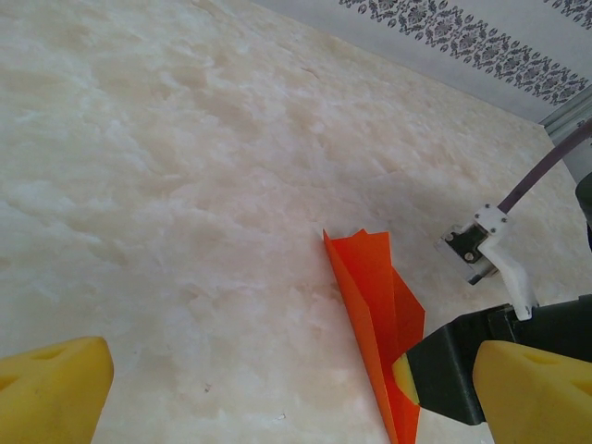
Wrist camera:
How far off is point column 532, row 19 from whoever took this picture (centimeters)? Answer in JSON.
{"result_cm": 61.3}
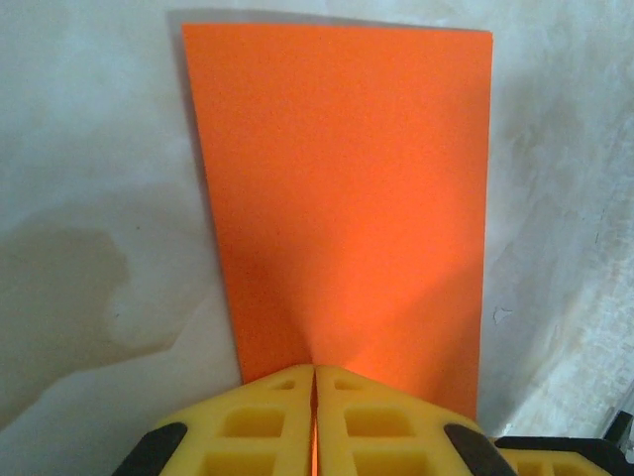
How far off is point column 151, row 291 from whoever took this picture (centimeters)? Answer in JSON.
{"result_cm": 6.6}
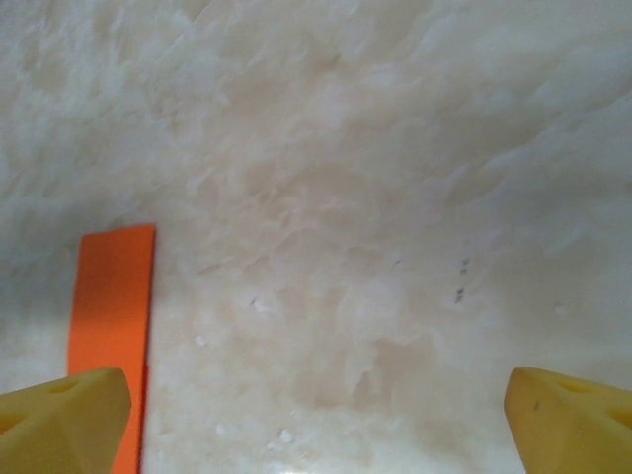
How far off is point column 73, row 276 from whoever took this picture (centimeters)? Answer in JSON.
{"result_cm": 33.0}
